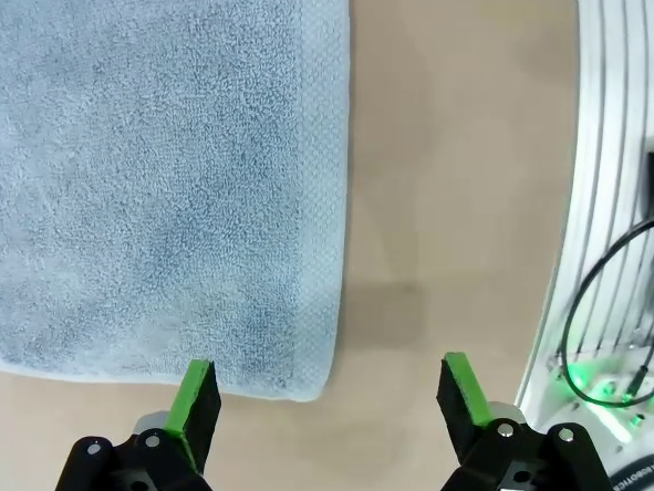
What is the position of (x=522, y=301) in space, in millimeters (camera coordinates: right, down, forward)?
(88, 25, 165)

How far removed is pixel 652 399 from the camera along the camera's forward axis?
0.312m

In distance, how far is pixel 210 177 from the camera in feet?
0.460

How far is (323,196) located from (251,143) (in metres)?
0.032

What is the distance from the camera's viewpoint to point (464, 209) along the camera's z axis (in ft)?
0.488

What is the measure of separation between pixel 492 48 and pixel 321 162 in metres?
0.078

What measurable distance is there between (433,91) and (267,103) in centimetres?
5.9

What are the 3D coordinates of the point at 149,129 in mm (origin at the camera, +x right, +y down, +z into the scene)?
(-64, -42, 133)

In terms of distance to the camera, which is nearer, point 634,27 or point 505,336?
point 505,336

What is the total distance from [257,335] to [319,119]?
3.56 inches

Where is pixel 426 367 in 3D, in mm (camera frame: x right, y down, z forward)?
(46, 56, 174)

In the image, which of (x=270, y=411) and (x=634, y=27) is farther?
(x=634, y=27)

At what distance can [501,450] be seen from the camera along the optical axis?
8.5 centimetres

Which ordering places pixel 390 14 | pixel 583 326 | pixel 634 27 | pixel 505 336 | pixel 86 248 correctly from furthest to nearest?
pixel 583 326
pixel 634 27
pixel 505 336
pixel 86 248
pixel 390 14

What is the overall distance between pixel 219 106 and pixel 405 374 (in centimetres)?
13.7

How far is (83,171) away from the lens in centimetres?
13.6

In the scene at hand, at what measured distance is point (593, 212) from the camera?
30.3 centimetres

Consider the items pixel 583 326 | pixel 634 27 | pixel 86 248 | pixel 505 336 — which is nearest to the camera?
pixel 86 248

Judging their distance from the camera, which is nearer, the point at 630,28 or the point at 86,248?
the point at 86,248

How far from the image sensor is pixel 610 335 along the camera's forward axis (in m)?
0.349

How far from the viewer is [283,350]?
16.7 centimetres

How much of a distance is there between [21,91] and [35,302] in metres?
0.097

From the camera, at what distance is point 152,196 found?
0.463 ft
